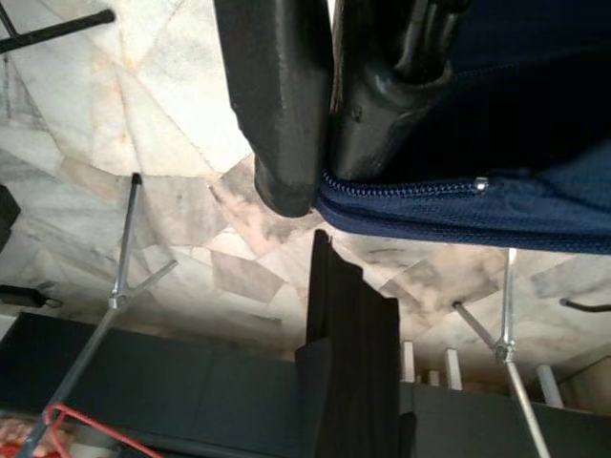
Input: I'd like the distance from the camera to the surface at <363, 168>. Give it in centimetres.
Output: I'd estimate 7.1 cm.
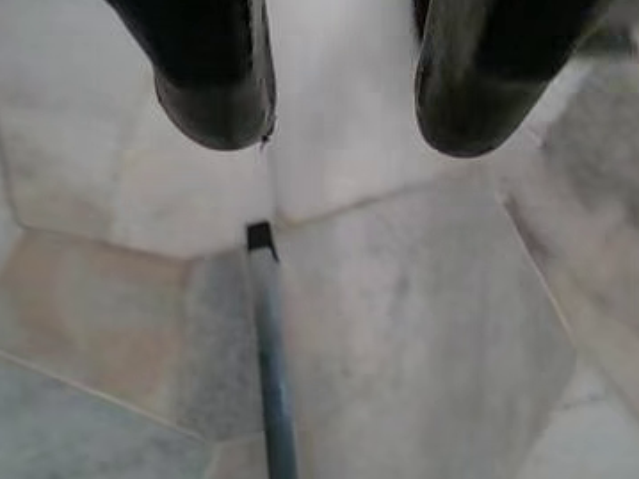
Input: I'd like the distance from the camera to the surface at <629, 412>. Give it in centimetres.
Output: I'd estimate 70.5 cm.
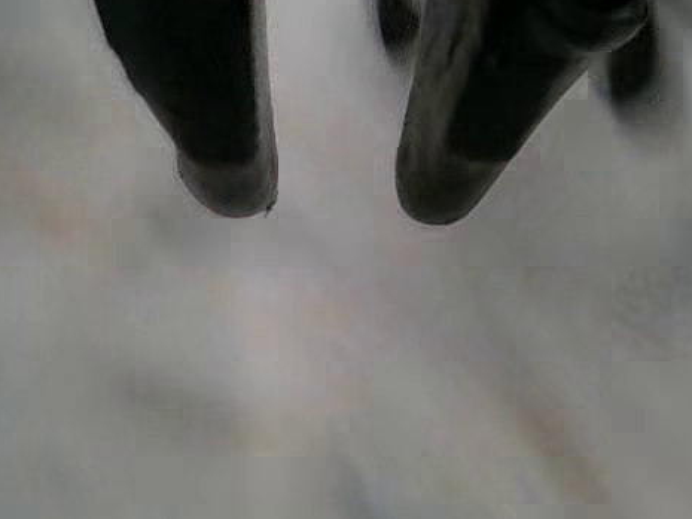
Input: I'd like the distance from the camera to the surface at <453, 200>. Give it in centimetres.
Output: I'd estimate 9.2 cm.
